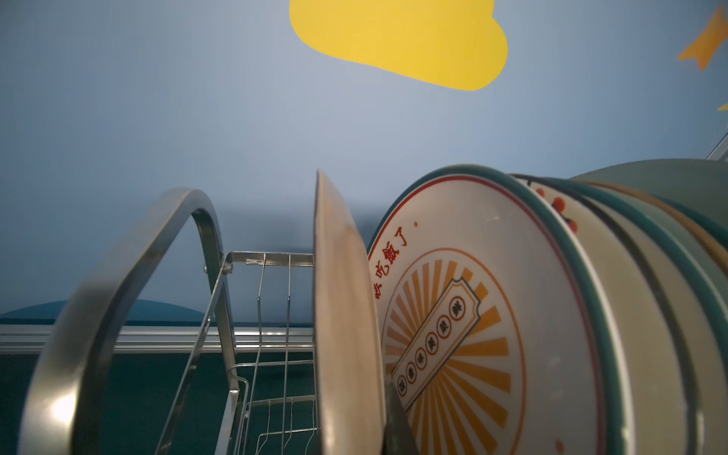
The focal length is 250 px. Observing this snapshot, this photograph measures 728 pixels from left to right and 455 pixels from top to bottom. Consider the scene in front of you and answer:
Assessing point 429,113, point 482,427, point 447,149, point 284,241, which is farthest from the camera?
point 284,241

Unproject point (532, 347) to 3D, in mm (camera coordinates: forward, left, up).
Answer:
(89, -61, -34)

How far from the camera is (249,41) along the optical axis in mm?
260

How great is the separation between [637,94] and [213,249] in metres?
0.552

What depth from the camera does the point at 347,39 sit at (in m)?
0.270

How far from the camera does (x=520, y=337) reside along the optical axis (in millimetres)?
94

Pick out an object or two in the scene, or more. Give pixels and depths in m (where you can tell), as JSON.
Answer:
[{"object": "racked sunburst plate", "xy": [473, 315], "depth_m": 0.117}, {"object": "tan plate", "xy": [342, 315]}]

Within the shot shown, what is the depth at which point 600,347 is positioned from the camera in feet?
0.231

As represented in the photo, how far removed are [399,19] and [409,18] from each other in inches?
0.44

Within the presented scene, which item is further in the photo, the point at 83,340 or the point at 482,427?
the point at 482,427

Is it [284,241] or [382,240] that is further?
[284,241]

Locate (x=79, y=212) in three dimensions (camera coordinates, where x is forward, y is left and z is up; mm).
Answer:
(323, 356, 41)

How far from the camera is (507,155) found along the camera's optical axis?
14.64 inches

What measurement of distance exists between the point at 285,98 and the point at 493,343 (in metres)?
0.305

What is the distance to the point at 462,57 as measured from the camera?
29.4 cm

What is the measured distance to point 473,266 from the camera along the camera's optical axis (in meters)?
0.122

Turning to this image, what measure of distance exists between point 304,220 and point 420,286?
263 millimetres

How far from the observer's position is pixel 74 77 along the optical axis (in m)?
0.257
